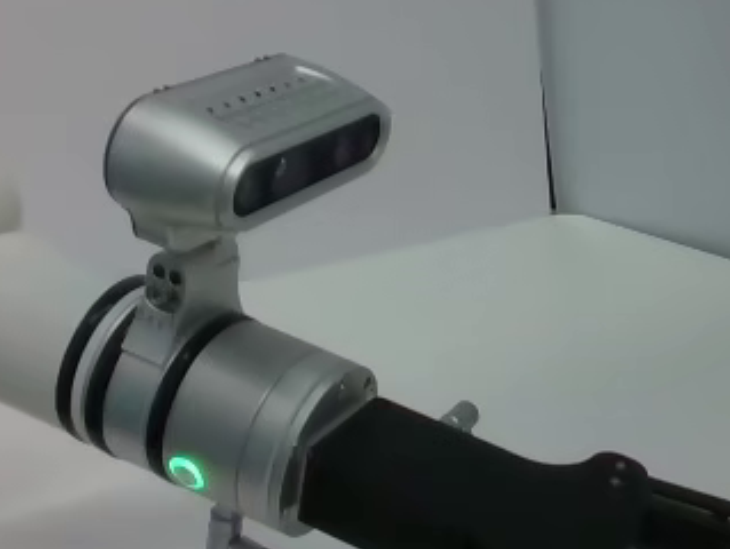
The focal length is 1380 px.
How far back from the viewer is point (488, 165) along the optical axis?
1017 millimetres

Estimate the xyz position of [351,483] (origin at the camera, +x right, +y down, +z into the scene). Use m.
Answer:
(-0.004, 0.062, 0.415)

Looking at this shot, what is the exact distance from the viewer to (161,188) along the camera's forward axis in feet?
1.326

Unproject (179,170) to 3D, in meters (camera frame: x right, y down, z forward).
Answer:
(-0.052, -0.029, 0.400)

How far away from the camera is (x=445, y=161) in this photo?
100.2cm

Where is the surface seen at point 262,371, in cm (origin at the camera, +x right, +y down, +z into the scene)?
(-3.1, 3.0, 43.3)

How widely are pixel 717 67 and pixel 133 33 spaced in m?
0.366

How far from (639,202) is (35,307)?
1.896 feet

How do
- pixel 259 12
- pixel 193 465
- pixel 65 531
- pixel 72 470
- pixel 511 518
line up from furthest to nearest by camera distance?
pixel 259 12
pixel 72 470
pixel 65 531
pixel 193 465
pixel 511 518

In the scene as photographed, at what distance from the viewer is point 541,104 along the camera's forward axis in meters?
1.025

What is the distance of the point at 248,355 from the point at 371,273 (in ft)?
1.657

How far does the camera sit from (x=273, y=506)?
1.389ft

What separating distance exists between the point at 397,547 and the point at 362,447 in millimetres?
32

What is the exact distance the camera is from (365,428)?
425 mm

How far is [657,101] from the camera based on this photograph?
2.990 ft

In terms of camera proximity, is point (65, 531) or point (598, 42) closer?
point (65, 531)

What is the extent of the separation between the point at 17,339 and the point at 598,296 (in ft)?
1.472

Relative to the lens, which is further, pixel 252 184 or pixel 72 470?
pixel 72 470

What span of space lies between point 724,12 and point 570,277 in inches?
7.52

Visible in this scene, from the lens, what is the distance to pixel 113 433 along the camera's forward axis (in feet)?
1.476

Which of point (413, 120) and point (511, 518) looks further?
point (413, 120)

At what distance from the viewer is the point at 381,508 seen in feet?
1.339

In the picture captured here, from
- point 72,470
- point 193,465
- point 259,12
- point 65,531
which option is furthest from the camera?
point 259,12
